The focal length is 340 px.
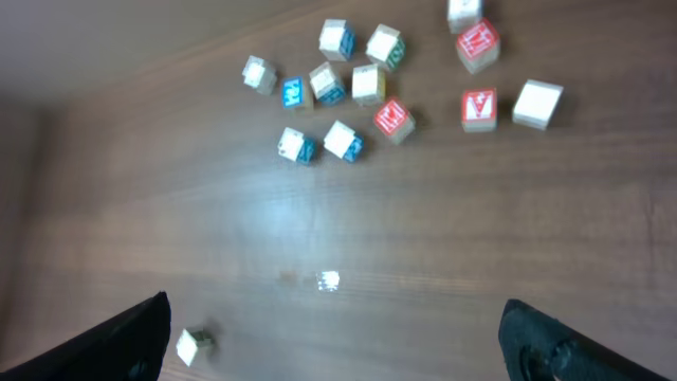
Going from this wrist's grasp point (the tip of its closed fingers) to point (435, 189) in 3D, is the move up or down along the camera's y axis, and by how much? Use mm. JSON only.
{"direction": "up", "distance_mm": 34}

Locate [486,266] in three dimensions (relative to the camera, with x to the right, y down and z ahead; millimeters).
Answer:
(148, 75, 335)

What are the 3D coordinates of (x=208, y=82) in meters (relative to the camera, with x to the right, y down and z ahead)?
(-0.207, -0.176, 0.560)

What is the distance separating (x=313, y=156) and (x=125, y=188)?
15.48 inches

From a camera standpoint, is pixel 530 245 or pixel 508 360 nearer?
pixel 508 360

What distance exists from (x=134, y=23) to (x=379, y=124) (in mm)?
433

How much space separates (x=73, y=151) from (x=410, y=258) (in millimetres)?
743

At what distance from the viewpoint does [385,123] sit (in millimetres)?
374

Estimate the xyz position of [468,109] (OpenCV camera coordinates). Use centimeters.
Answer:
(13.1, -7.9, 33.8)

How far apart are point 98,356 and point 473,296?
13.11 inches

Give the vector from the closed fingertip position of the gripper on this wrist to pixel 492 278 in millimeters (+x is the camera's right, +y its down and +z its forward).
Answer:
(152, 52, 236)

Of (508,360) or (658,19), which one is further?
(658,19)

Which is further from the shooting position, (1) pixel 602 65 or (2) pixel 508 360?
(1) pixel 602 65

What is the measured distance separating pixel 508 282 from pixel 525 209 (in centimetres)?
7.2

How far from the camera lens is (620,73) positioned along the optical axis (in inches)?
12.25

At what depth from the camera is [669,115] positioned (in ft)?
0.956

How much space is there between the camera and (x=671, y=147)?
0.287 metres

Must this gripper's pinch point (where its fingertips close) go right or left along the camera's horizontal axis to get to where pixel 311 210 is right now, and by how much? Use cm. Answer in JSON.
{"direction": "left", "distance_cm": 3.0}

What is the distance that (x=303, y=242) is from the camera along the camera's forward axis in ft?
1.417

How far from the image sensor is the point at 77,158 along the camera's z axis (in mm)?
707

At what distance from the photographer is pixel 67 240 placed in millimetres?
675

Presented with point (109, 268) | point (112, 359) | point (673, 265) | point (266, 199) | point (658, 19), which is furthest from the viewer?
point (109, 268)

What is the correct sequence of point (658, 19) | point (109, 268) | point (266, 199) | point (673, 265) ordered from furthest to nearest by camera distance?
point (109, 268) > point (266, 199) > point (658, 19) > point (673, 265)

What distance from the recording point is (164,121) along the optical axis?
59.5 cm

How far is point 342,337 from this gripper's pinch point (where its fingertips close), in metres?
0.323

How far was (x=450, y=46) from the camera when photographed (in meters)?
0.387

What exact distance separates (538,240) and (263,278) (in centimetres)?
32.0
